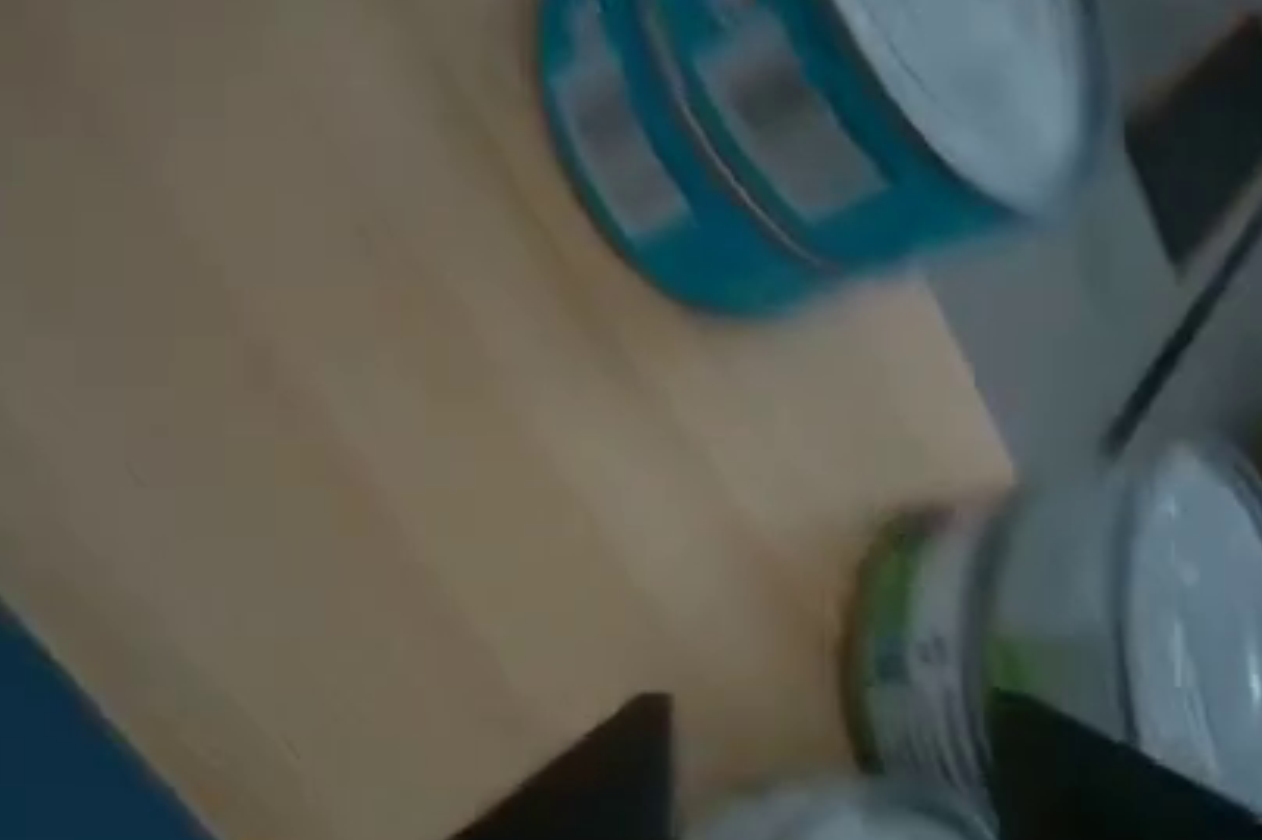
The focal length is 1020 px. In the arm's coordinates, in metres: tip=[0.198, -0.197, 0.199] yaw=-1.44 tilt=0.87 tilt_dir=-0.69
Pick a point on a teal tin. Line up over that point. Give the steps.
Teal tin: at (810, 129)
Going straight down, the gripper lands at: (518, 734)
Error right in the image ≈ 0.015 m
Error up in the image ≈ 0.087 m
Image right, in the arm's axes = (cos(yaw), sin(yaw)) = (cos(-1.44), sin(-1.44)) = (0.130, -0.991)
Image up, in the arm's axes = (-sin(yaw), cos(yaw)) = (0.991, 0.130)
Move = error right × image right + error up × image up = 0.015 × (0.130, -0.991) + 0.087 × (0.991, 0.130) = (0.088, -0.004) m
Target = tip + move = (0.198, -0.197) + (0.088, -0.004) = (0.286, -0.201) m
Length of the move = √(0.088² + (-0.004)²) = 0.088 m
Lined up before the move (within 0.02 m)? 0.088 ≥ 0.02, so no
